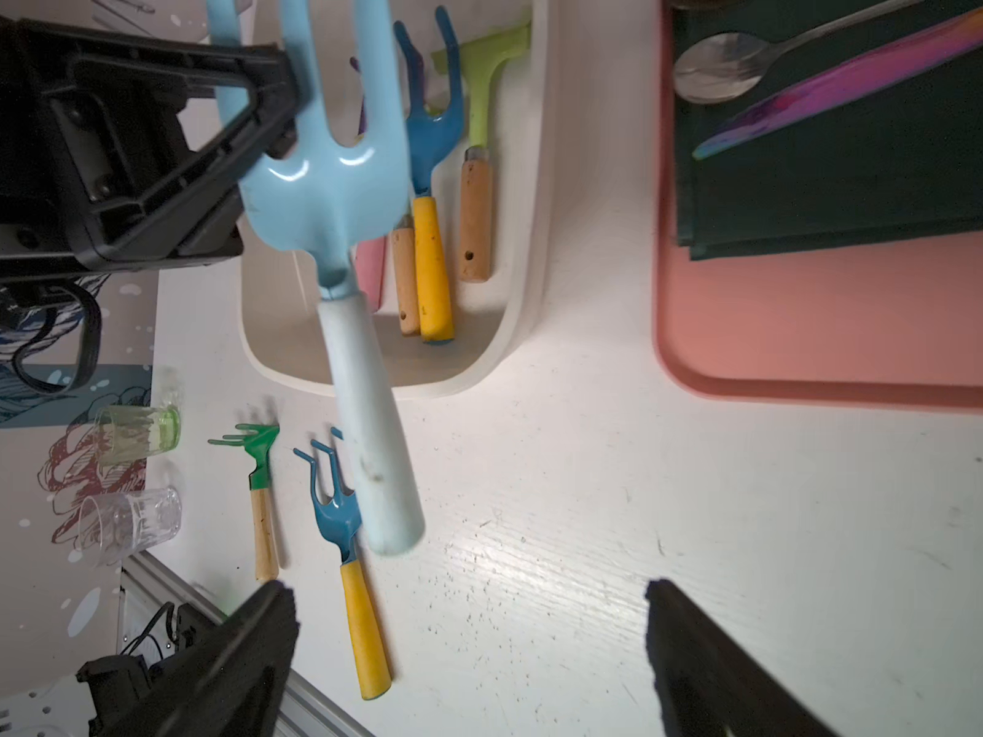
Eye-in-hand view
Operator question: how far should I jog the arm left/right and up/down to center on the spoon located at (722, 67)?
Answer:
13.5 centimetres right and 12.1 centimetres up
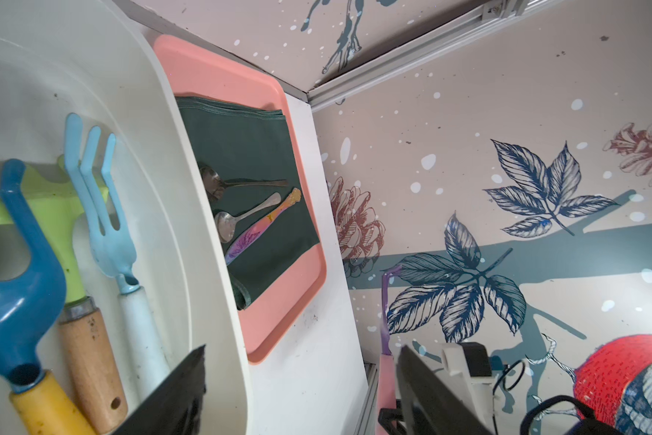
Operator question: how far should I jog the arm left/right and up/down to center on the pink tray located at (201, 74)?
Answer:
13.0 centimetres left and 9.6 centimetres up
